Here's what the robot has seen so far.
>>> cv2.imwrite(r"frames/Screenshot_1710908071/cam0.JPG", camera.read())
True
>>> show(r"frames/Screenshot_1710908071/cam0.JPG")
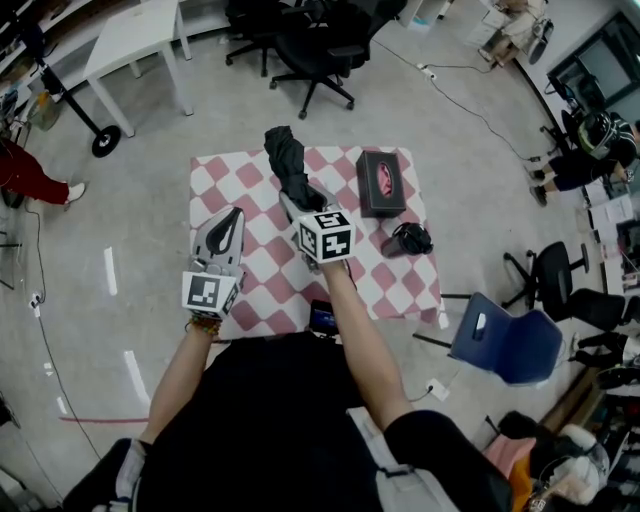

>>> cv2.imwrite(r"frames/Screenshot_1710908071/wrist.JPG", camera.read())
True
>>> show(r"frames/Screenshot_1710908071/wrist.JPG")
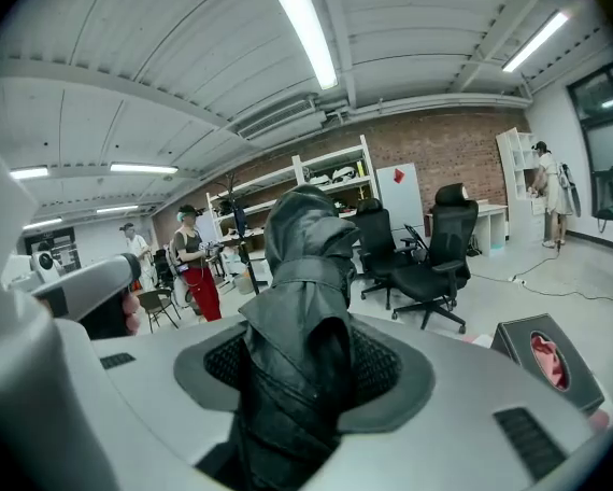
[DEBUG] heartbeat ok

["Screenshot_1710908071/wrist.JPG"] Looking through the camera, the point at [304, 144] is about 2.71 m away.
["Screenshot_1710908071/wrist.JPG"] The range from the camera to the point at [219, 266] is 3.98 m.
